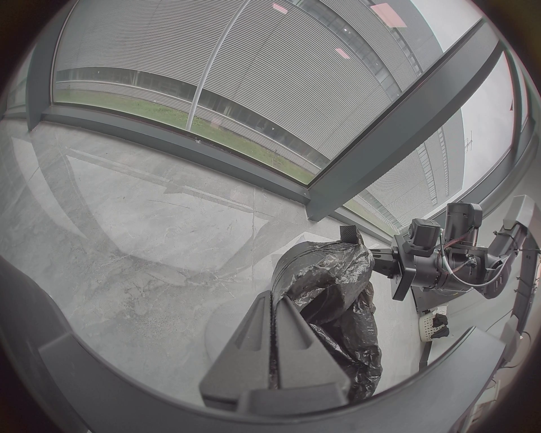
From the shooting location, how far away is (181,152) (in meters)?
0.404

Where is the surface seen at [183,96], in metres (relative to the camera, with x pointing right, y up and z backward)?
(-0.273, 0.373, -0.324)

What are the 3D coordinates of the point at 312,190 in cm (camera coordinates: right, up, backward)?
(18.4, 11.9, -63.4)

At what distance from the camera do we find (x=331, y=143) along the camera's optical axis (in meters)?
0.502

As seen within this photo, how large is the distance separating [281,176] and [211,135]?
31.3cm

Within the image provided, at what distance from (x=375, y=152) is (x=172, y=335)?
735mm

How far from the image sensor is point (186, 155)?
16.30 inches

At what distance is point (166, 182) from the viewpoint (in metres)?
0.351

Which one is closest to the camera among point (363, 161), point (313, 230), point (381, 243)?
point (363, 161)

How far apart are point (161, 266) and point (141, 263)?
0.146ft

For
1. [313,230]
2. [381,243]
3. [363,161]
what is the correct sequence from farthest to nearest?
[381,243], [313,230], [363,161]

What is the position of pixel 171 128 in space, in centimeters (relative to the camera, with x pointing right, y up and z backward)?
(-34.7, 30.6, -39.1)

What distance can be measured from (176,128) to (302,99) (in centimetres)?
43.5

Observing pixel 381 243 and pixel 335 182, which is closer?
pixel 335 182

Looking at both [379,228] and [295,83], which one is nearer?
[295,83]

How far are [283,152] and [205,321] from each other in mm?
577

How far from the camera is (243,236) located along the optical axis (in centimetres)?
40.7

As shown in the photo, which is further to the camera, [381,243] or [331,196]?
[381,243]

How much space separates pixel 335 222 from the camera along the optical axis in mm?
745

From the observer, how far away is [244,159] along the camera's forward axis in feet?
1.708

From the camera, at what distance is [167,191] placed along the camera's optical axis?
342 millimetres

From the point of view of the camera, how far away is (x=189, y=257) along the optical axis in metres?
0.298

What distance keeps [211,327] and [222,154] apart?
50.8 cm
